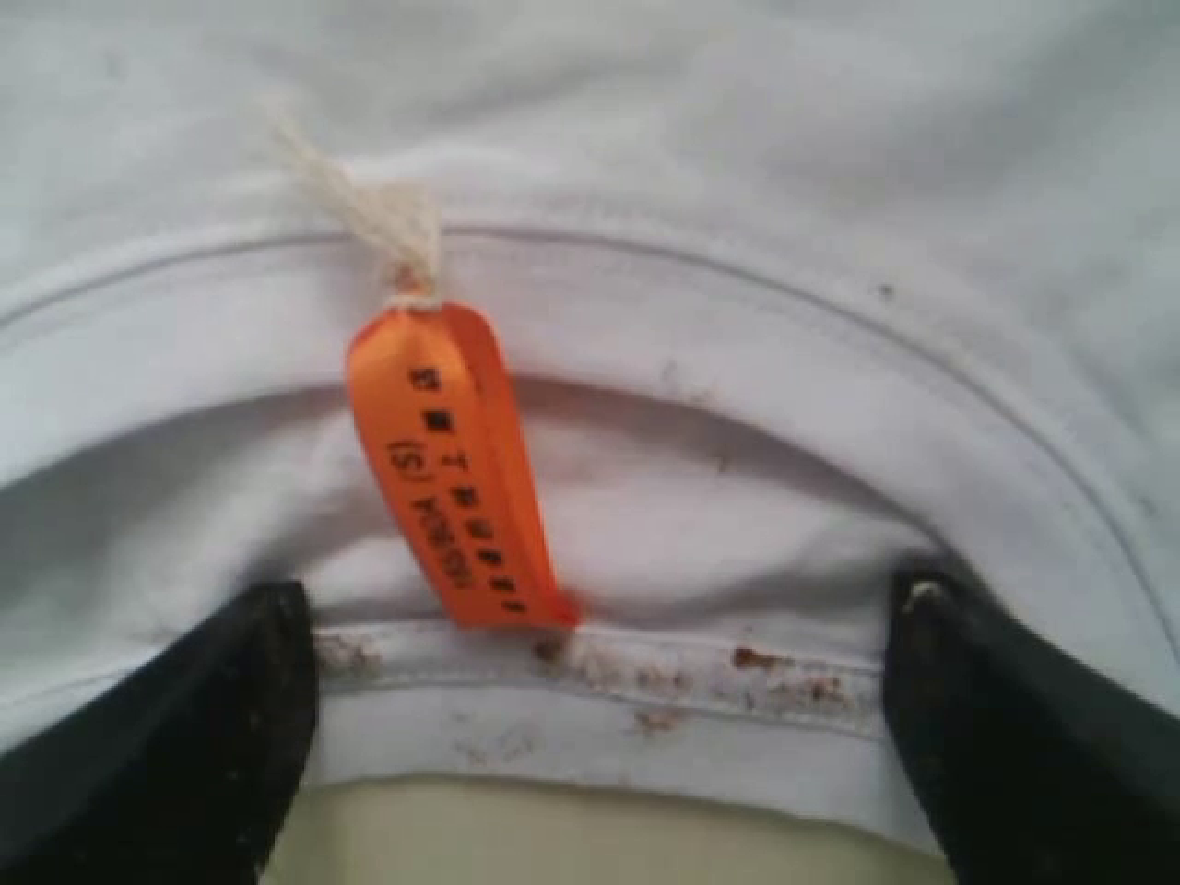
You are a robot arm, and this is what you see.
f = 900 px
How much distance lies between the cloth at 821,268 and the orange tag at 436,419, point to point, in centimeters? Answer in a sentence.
My estimate is 4.9 centimetres.
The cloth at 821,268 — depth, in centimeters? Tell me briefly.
Approximately 10.9 centimetres.
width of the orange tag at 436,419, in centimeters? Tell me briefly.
Around 1.7 centimetres, I'd say.
